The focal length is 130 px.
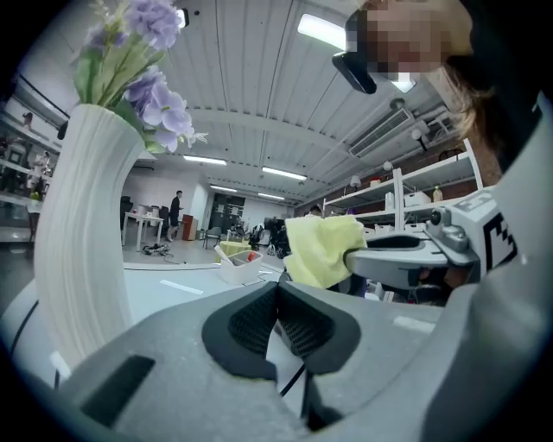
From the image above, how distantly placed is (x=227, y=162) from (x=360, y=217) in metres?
3.986

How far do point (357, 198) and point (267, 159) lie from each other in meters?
2.552

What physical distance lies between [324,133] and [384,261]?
2.824 m

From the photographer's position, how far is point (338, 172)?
3.523 m

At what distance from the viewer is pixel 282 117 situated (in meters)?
2.013

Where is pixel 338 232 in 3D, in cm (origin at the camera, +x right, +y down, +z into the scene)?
(6.9, 2.0, 14.1)

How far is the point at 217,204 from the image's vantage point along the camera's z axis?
4.820 metres

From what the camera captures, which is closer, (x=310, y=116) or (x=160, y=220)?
(x=310, y=116)

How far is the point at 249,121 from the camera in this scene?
6.618ft

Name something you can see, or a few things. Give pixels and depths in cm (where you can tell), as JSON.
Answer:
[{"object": "white ribbed vase", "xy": [82, 243]}, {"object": "cloth", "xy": [320, 251], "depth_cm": 14.5}]

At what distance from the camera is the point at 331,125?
1.996 metres

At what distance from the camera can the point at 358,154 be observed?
2191 millimetres

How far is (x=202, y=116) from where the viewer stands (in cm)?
187.3

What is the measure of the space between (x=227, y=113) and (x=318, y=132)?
1749 millimetres

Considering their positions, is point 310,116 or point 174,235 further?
point 174,235

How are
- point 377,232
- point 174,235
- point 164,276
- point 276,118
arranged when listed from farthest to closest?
1. point 174,235
2. point 276,118
3. point 377,232
4. point 164,276

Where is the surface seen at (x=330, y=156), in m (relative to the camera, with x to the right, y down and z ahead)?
(1.298, -1.453, 2.921)

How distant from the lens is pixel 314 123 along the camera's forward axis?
2021mm
